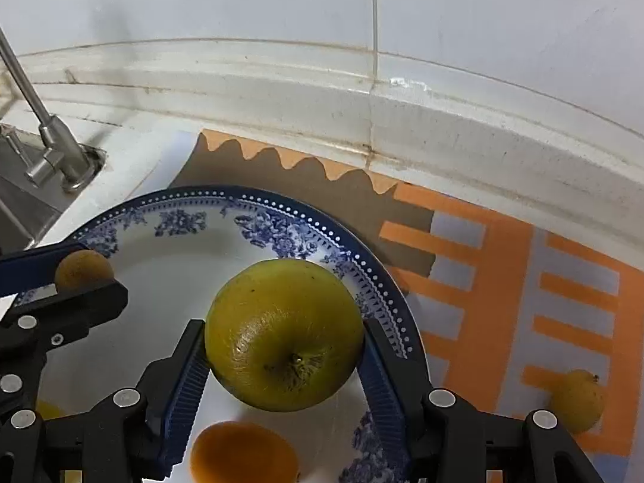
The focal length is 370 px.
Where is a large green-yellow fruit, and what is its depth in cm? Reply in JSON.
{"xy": [282, 328], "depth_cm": 9.6}
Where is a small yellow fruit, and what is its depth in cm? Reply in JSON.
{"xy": [84, 266], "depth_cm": 14.3}
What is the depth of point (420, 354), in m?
0.128
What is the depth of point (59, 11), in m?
0.260
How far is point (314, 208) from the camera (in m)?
0.192
